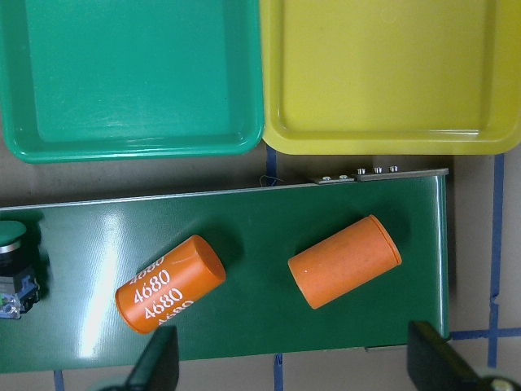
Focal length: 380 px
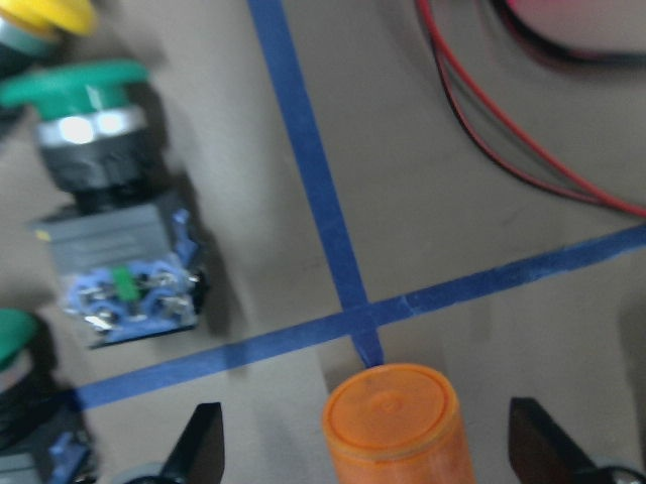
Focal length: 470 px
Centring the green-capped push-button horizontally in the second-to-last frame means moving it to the right.
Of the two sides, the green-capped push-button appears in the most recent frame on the left.
